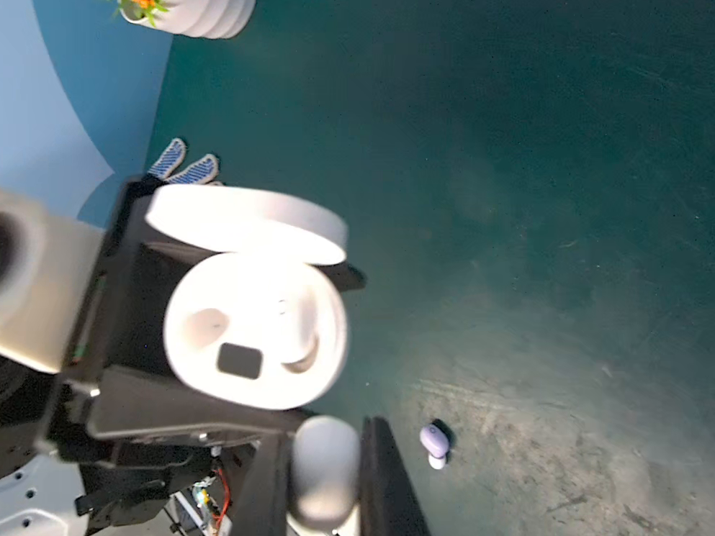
[request] How far does point (x=233, y=223) lie from the point of view of this shot?
[reply] 12.1 cm
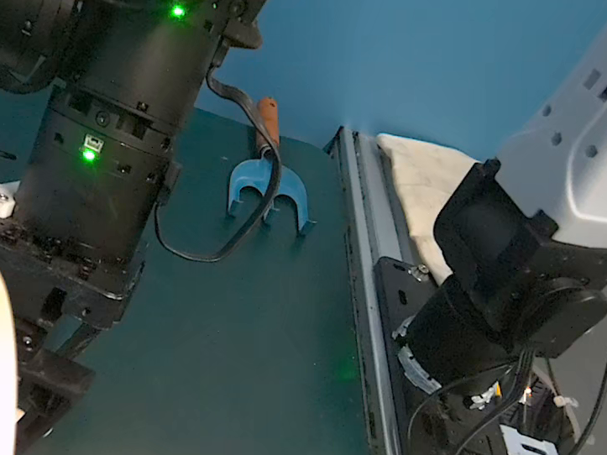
[request] How far does point (x=370, y=27) lie from the point of view of this shot?
[reply] 61.6 cm
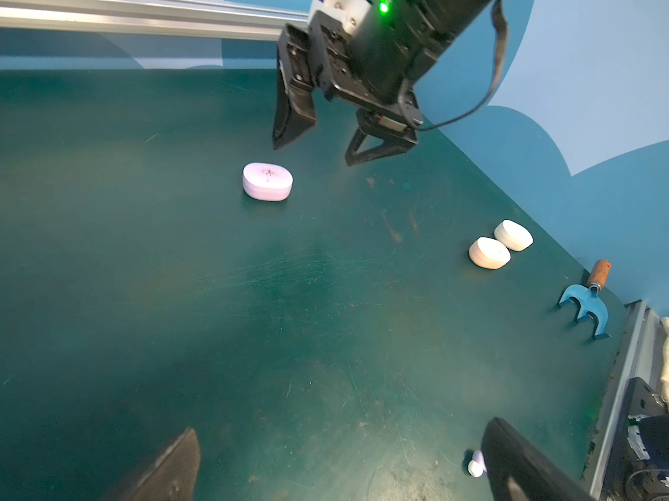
[request] How far does point (x=452, y=149) lie from the point of view of this shot?
[reply] 61.9 cm
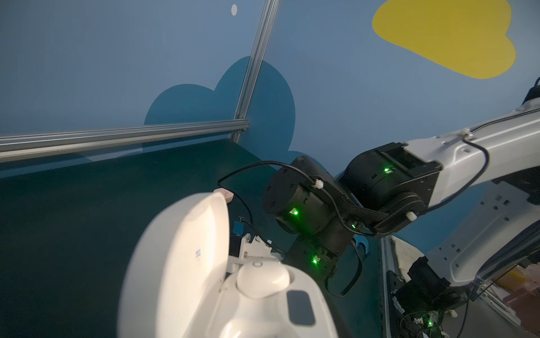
[request] How far does point (x=328, y=321) lie from the point of view of this shot?
[reply] 6.4 cm
